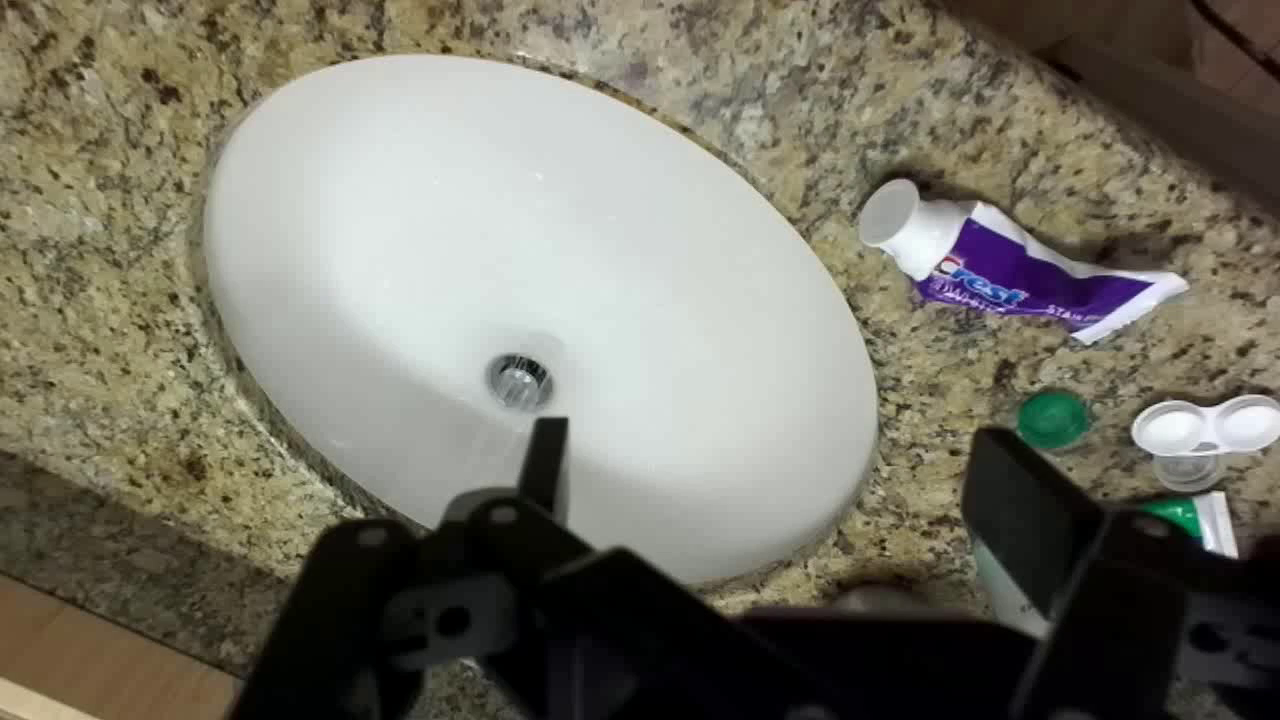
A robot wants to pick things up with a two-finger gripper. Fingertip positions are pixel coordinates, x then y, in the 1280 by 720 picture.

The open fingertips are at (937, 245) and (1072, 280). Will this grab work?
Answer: No

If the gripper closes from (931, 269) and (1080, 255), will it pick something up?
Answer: No

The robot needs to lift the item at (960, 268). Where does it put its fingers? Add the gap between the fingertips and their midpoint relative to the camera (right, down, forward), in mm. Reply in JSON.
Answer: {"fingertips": [[968, 318], [1044, 200]], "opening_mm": 60, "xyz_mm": [161, -45, 325]}

